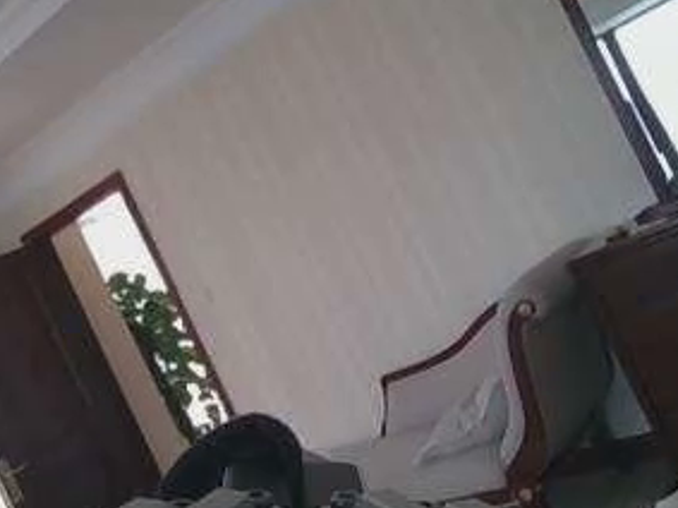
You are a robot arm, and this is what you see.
(1) How far back from the lens is the surface at <346, 68>, in feet?
Solution: 12.5ft.
(2) How far back from the lens is the surface at <664, 188>, in feet?
Solution: 10.7ft.
(3) How far back from the lens is the surface at <94, 269>, in feet?
Solution: 16.6ft.
(4) How far back from the lens is the surface at <58, 434>, in feet?
Solution: 15.6ft.
(5) How far back from the lens is the surface at <650, 322>, in feet?
Solution: 9.9ft.
(6) How far back from the lens is the surface at <307, 267>, in feet?
Solution: 13.6ft.
